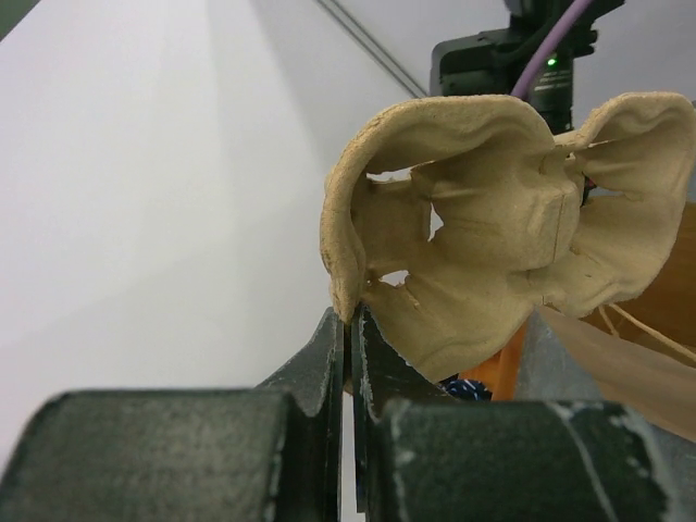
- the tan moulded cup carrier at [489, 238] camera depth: 18.2 cm
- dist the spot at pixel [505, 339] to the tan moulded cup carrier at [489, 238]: 4.3 cm
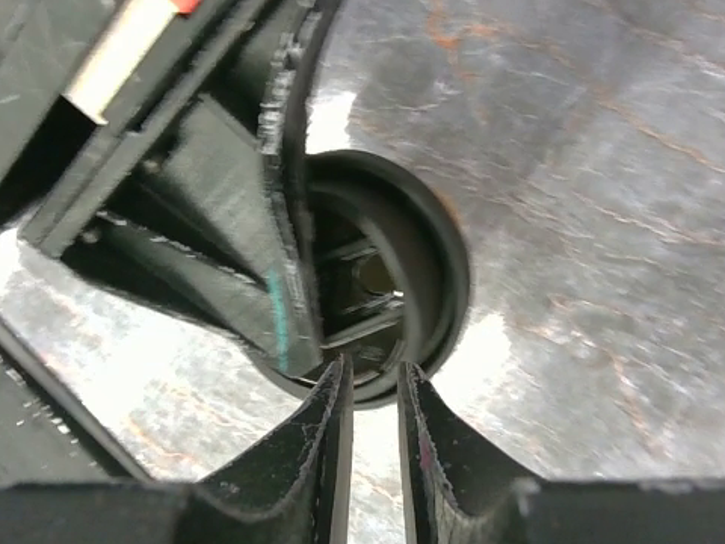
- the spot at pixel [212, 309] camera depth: 17.2 cm
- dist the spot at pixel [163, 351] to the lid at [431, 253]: 21.5 cm
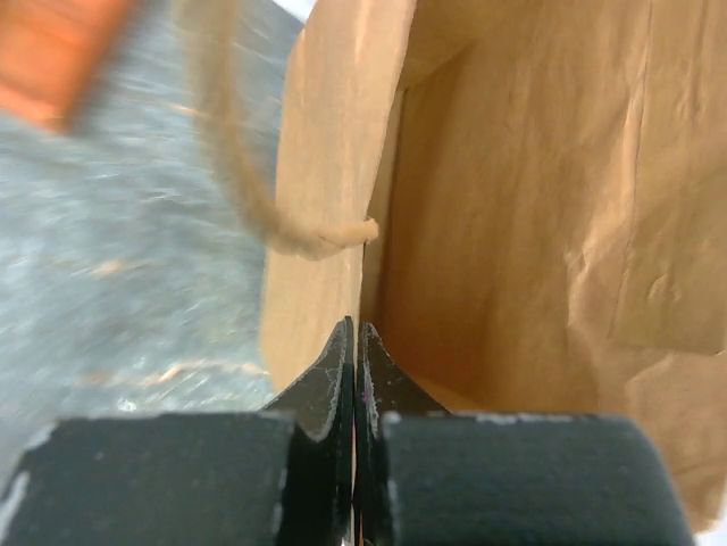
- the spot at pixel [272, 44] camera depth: 48.6 cm
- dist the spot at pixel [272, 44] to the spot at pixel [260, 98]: 6.4 cm
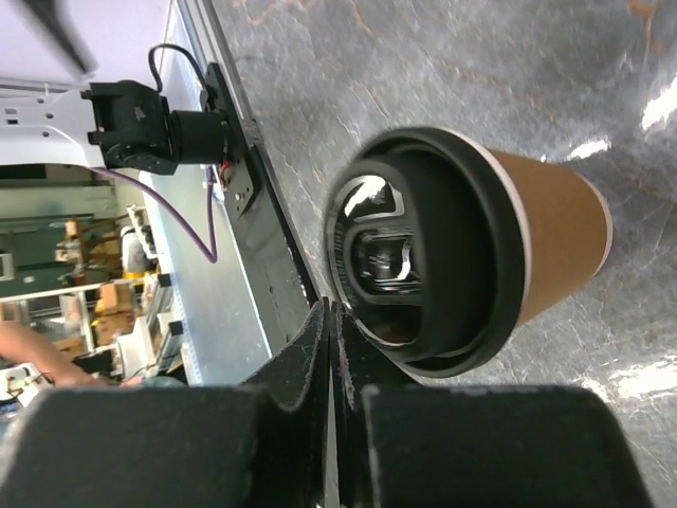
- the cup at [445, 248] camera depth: 11.4 cm
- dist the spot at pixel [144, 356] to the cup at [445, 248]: 112.7 cm
